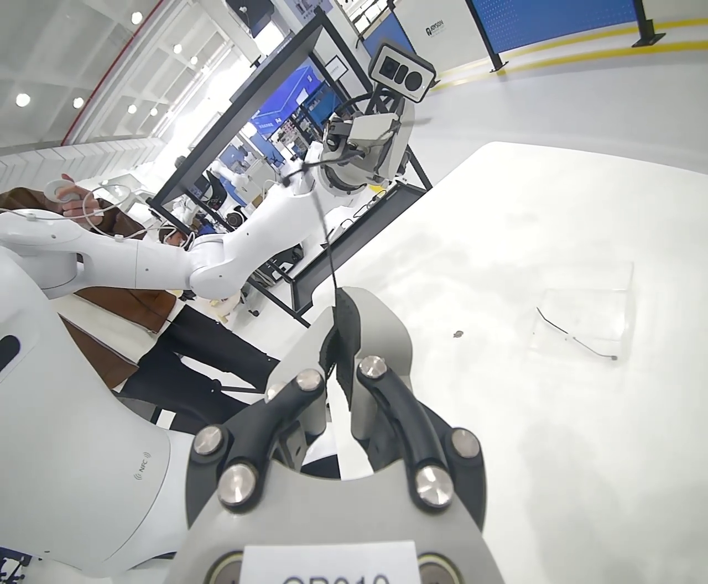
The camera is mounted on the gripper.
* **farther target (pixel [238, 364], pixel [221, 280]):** pixel [238, 364]
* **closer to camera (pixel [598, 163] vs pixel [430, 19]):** pixel [598, 163]
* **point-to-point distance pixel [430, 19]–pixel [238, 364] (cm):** 342.2
